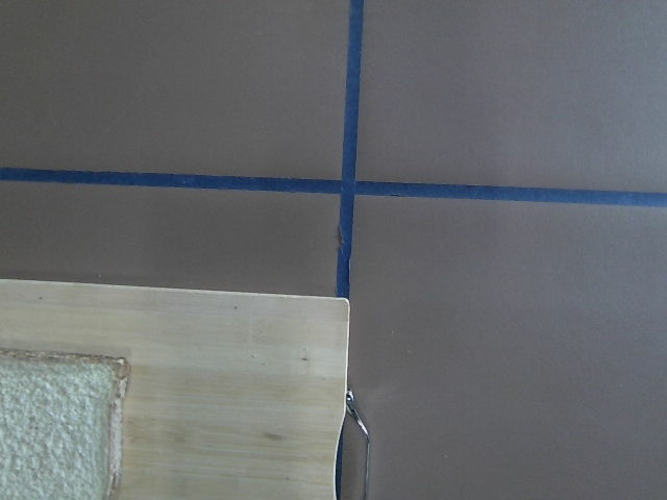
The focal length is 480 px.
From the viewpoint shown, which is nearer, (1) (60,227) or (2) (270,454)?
(2) (270,454)

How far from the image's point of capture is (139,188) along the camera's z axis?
0.36m

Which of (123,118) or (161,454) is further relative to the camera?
(123,118)

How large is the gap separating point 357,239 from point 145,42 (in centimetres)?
22.0

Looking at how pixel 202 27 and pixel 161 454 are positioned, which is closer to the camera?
pixel 161 454

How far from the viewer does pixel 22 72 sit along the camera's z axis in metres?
0.37

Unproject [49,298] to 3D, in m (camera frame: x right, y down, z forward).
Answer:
(-0.204, 0.036, 0.344)

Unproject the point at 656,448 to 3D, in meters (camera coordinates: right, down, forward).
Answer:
(0.229, 0.142, 0.339)

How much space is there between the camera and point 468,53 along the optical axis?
353 millimetres

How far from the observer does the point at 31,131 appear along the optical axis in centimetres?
36.5

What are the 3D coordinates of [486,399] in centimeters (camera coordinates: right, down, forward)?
(10.9, 10.9, 34.5)

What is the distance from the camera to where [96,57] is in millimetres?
365

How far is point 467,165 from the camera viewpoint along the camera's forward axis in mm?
350

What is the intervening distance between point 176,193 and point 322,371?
0.17 m

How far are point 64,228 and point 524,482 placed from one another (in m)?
0.39

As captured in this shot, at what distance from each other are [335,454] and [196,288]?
0.507ft

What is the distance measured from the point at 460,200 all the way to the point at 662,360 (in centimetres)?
18.3

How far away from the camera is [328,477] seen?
13.09 inches

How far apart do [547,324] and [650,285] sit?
0.08 metres

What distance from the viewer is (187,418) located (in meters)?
0.34

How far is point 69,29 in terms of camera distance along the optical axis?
0.37m
